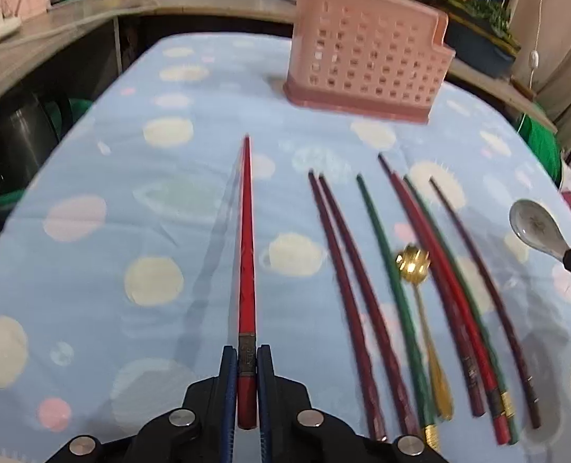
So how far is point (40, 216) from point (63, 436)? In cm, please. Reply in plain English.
Measured in 3D, the distance from point (40, 216) to point (63, 436) is 15.8 centimeters.
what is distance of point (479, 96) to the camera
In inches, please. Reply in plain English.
The range from the camera to point (479, 96) is 25.8 inches.
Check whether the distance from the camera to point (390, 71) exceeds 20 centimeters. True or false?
True
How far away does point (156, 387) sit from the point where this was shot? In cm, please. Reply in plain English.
Point (156, 387) appears at a camera distance of 13.9 centimeters.
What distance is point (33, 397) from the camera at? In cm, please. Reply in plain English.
The z-distance from the camera to point (33, 397) is 11.5 centimeters.
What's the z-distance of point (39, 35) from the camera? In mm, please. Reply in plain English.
The z-distance from the camera to point (39, 35) is 285 millimeters.
